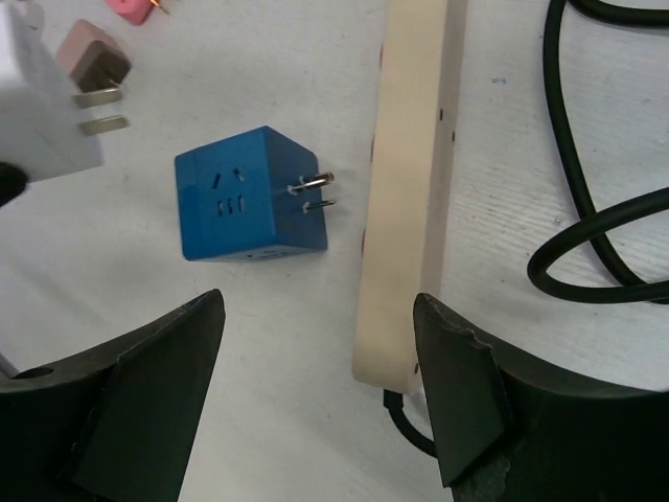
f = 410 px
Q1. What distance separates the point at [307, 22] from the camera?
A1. 10.1 in

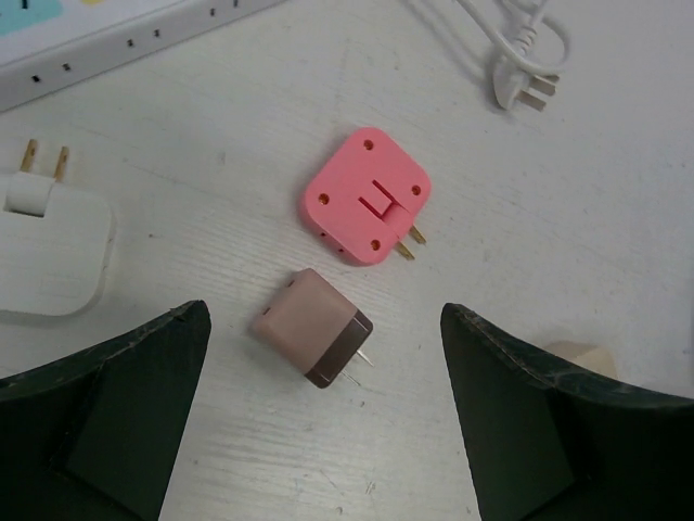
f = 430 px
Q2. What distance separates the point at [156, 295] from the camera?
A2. 7.9 in

